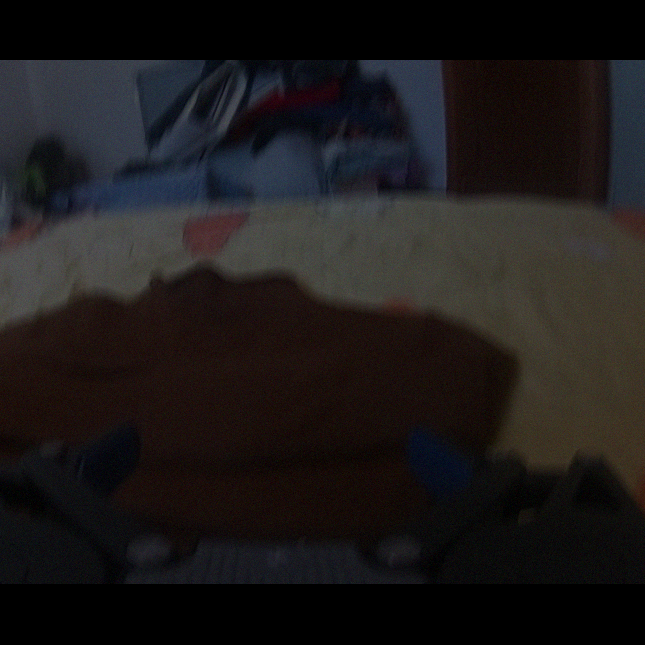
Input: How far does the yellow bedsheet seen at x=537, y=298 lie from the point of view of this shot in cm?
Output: 31.0
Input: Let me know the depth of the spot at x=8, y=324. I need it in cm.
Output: 34.3
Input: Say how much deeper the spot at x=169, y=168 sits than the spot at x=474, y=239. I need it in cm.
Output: 143.4
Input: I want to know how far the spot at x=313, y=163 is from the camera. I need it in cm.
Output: 188.1
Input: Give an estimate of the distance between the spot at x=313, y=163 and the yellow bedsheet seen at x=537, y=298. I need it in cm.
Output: 173.6
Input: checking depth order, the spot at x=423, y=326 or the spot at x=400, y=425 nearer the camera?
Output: spot at x=400, y=425
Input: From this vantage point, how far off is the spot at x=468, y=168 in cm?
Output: 221.8
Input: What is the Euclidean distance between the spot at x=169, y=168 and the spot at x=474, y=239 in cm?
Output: 180.1
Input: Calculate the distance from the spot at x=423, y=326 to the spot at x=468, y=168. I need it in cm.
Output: 226.0
